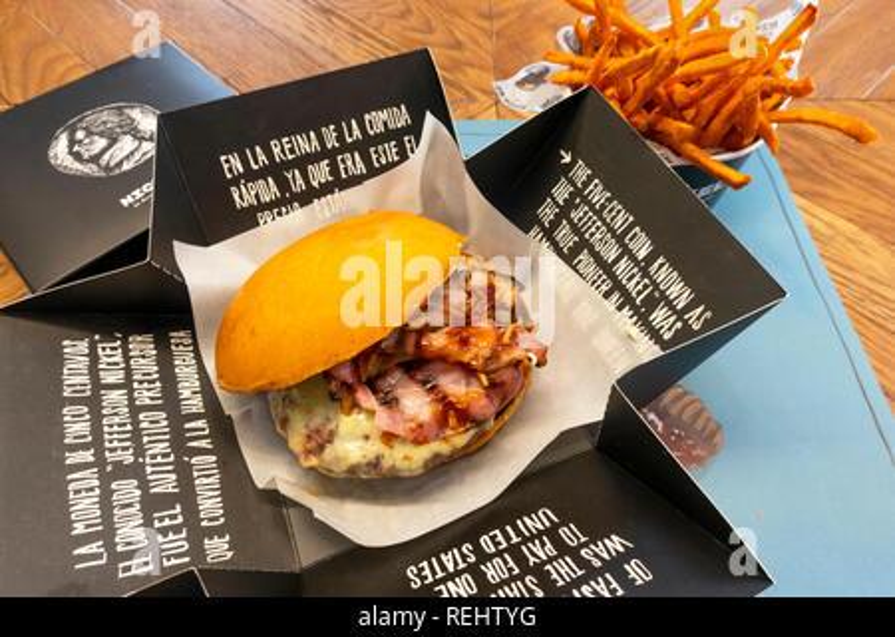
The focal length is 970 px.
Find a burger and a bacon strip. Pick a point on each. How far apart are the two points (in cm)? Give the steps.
Burger: pixel (378, 363), depth ≈ 36.8 cm
Bacon strip: pixel (442, 369), depth ≈ 36.9 cm
Difference across the image ≈ 2.4 cm
Depth difference = 36.9 − 36.8 = 0.1 cm
Distance = √(difference across the image² + depth difference²) = √(2.4² + 0.1²) = 2.4 cm
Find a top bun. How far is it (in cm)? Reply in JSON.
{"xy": [313, 297], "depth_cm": 34.5}
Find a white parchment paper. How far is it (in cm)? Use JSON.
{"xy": [530, 426], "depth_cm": 38.7}
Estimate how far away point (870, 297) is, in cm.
45.4
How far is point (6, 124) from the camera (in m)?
0.45
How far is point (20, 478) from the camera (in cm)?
32.3
